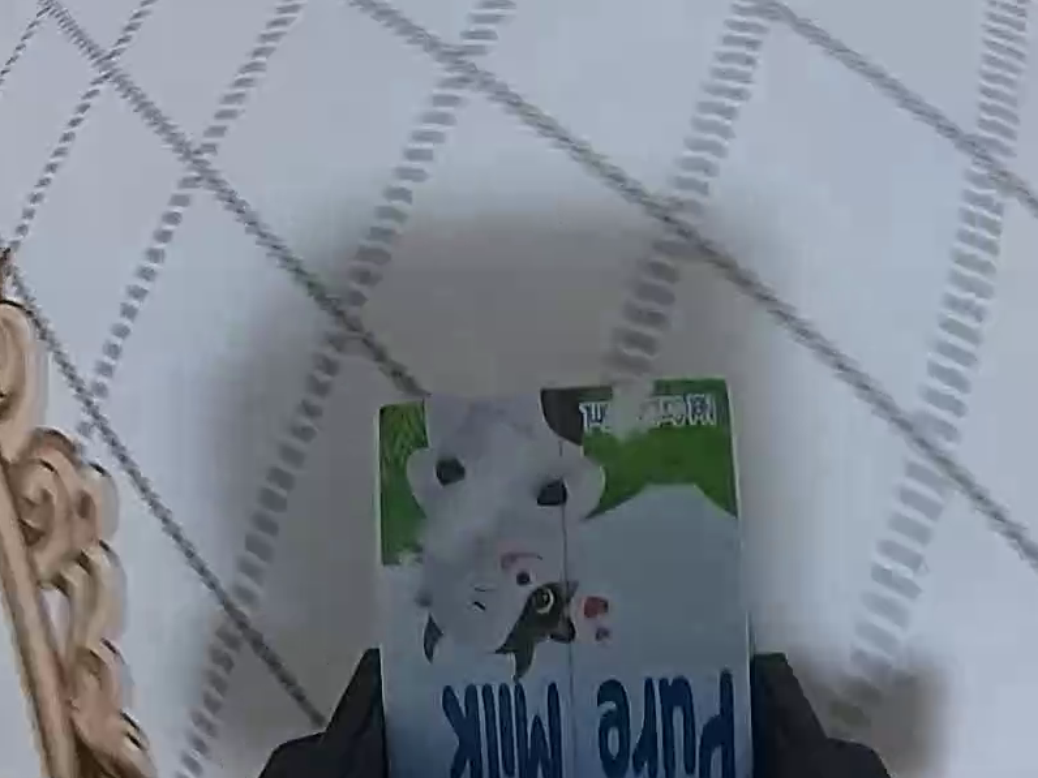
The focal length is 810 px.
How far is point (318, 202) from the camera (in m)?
0.161
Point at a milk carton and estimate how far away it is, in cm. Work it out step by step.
Position in the image: (565, 690)
Endpoints: (385, 703), (743, 688)
Size in pixels = sqrt((743 - 385)**2 + (703 - 688)**2) = 358 px
Real size ~ 4.6 cm
Depth = focal length * real size / size in pixels = 810 * 4.6 / 358 = 10.4 cm
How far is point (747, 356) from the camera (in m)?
0.142
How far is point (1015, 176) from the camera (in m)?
0.139
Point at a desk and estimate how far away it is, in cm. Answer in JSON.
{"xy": [711, 100], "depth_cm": 15.1}
